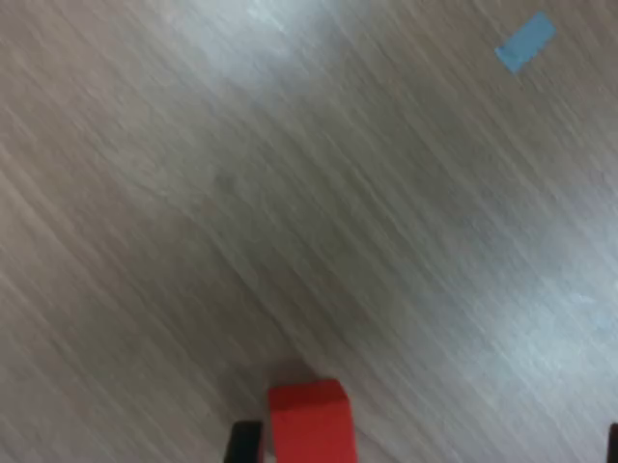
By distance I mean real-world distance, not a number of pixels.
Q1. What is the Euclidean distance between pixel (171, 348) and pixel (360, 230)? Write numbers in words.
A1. Three inches.

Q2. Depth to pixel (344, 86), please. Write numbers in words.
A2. Eight inches.

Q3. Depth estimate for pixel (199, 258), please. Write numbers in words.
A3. Eight inches.

